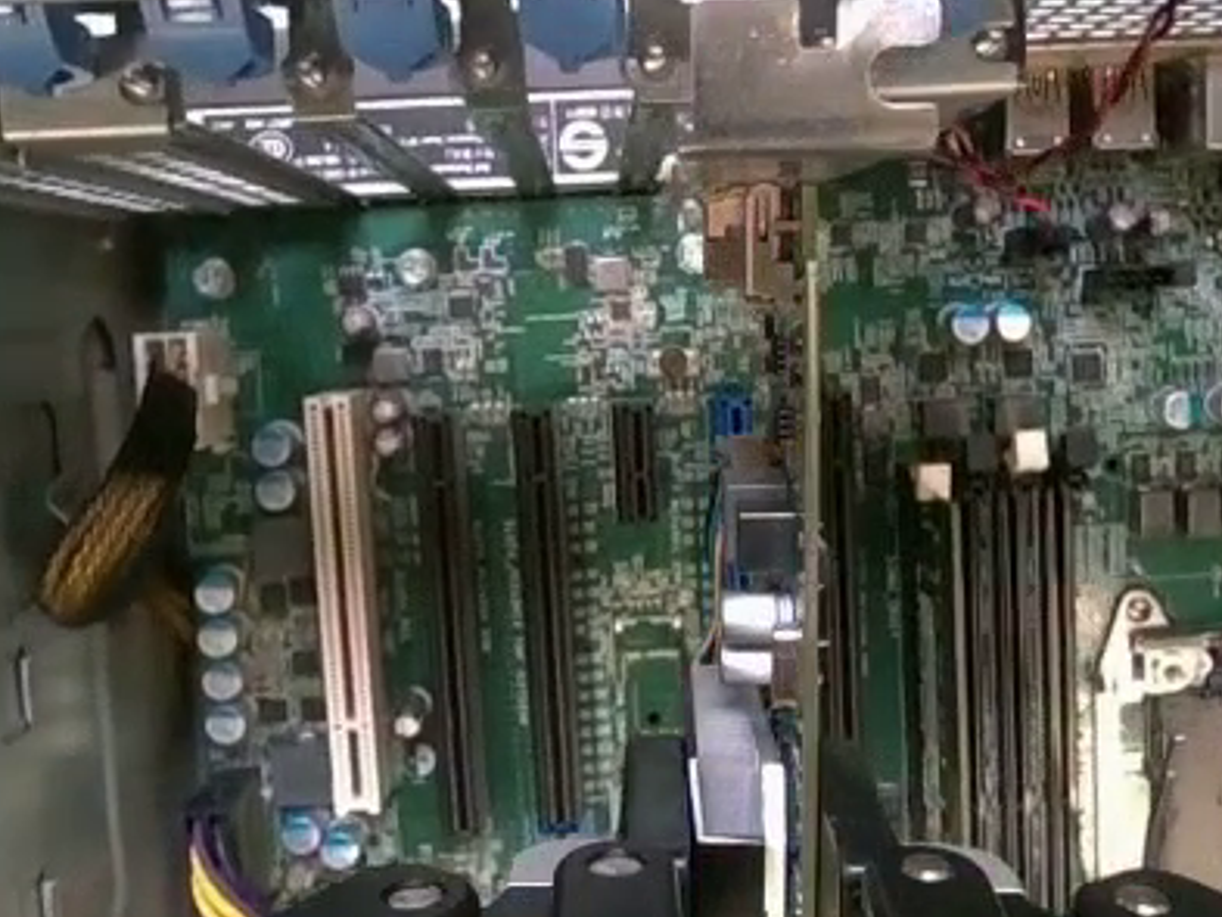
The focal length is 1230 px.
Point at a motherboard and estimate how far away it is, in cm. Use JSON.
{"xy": [561, 355], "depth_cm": 25.7}
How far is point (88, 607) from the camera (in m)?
0.194
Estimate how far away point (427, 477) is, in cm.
25.4
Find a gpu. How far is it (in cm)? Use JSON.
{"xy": [754, 576], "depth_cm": 14.4}
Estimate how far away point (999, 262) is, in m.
0.260
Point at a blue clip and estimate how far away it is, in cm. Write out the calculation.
Location: (393, 41)
Edge pixels: (343, 32), (449, 32)
Size in pixels = 449 - 343 = 106 px
True size ≈ 1.1 cm
Distance = focal length · true size / size in pixels = 1230 · 1.1 / 106 = 12.8 cm
